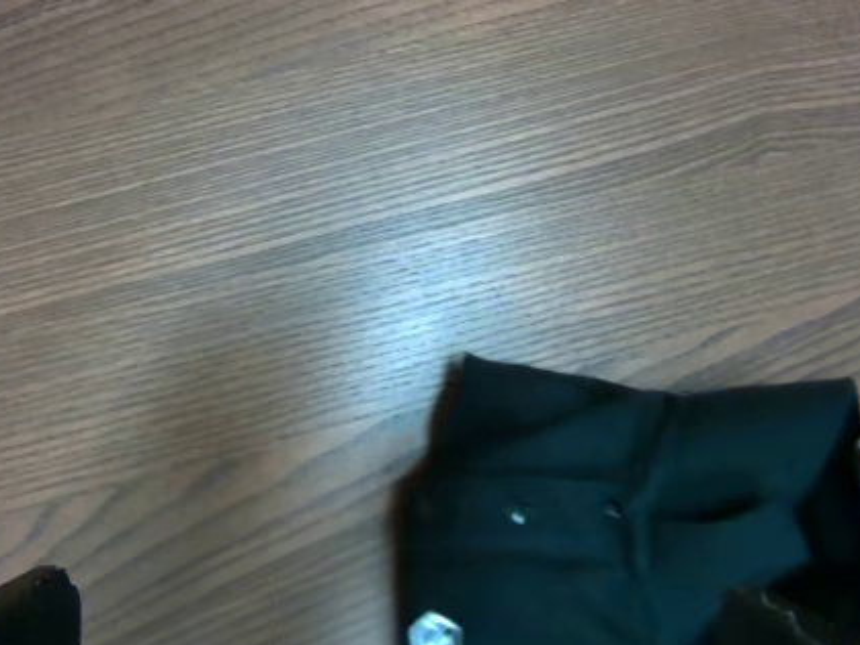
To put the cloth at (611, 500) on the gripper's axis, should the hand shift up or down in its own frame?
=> down
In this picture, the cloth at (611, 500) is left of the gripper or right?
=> right
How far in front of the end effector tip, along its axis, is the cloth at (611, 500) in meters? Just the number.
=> 0.168
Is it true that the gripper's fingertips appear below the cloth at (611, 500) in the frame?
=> yes
